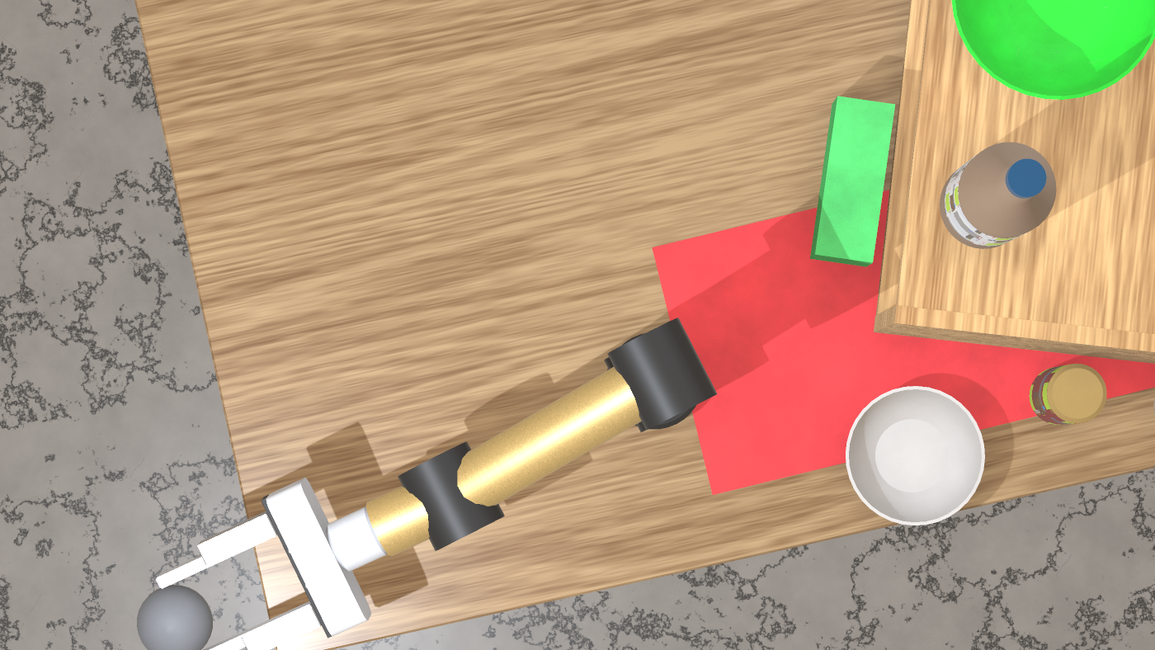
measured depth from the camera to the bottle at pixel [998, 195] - 287 centimeters
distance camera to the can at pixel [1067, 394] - 319 centimeters
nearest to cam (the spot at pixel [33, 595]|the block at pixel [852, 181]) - the block at pixel [852, 181]
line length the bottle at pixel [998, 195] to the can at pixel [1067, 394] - 37 centimeters
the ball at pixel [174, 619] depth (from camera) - 314 centimeters
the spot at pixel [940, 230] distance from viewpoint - 310 centimeters
